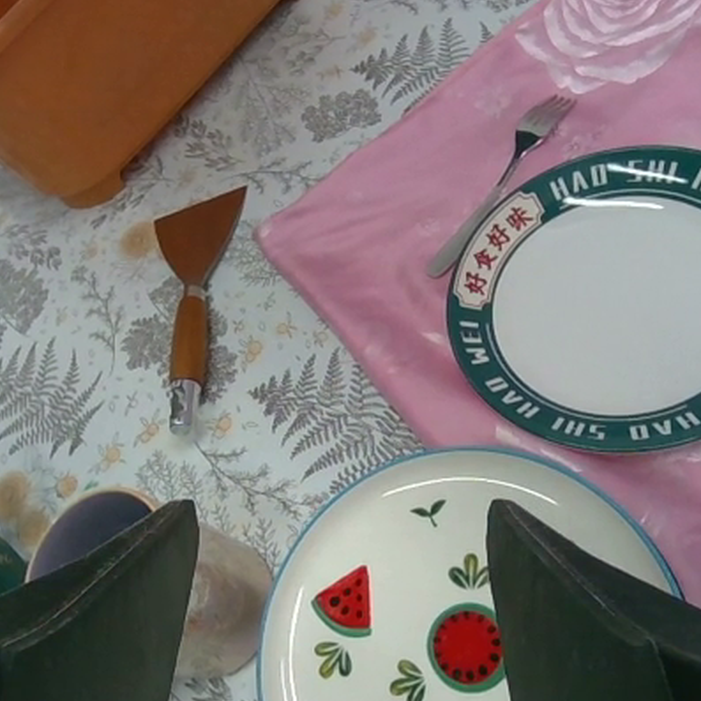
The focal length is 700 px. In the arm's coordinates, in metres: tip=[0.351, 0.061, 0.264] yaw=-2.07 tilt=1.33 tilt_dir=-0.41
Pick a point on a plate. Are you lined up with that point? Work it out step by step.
Plate: pixel (638, 297)
Spot straight below the gripper: (508, 657)
Error right in the picture ≈ 0.095 m
Error up in the picture ≈ 0.194 m
Picture right, in the arm's axes = (cos(yaw), sin(yaw)) = (cos(-2.07), sin(-2.07)) = (-0.479, -0.878)
Picture up, in the arm's axes = (-sin(yaw), cos(yaw)) = (0.878, -0.479)
Move = error right · picture right + error up · picture up = 0.095 · (-0.479, -0.878) + 0.194 · (0.878, -0.479) = (0.125, -0.176) m
Goal = tip + move = (0.351, 0.061) + (0.125, -0.176) = (0.476, -0.115) m
Distance to move = √(0.125² + (-0.176)²) = 0.216 m
Lined up (within 0.02 m)? 0.216 ≥ 0.02, so no
